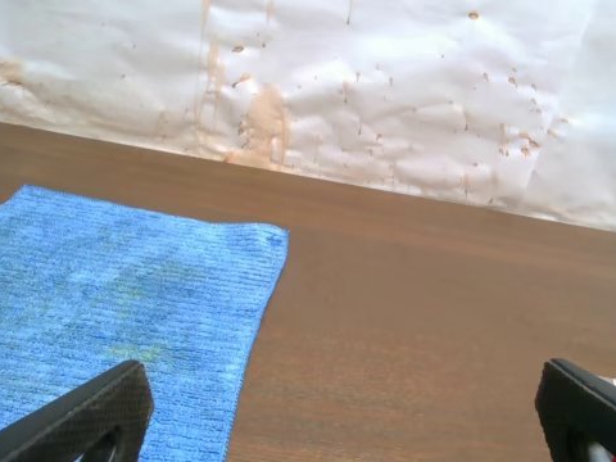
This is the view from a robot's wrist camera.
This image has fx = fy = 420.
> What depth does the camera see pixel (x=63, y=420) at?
0.075 meters, roughly.
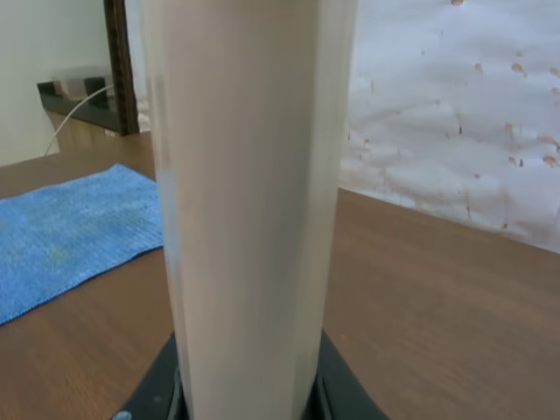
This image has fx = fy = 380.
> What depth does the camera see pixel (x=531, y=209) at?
0.442 meters, roughly.
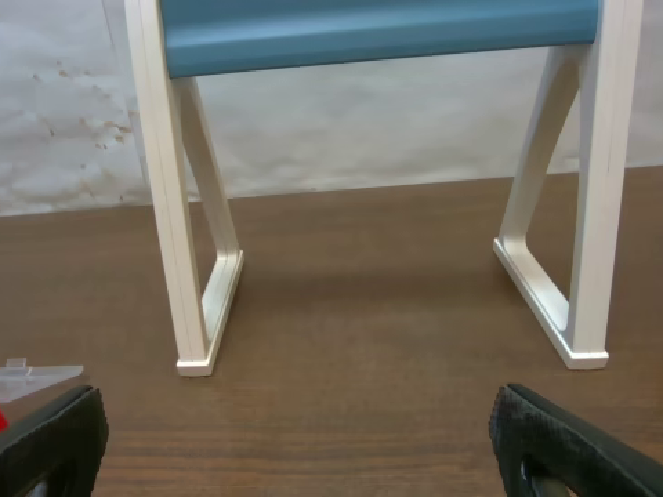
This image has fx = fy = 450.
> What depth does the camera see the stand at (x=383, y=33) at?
0.274 meters, roughly.
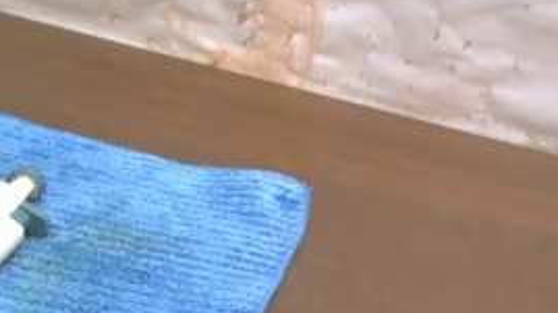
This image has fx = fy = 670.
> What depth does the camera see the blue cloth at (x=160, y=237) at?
0.401 meters, roughly.
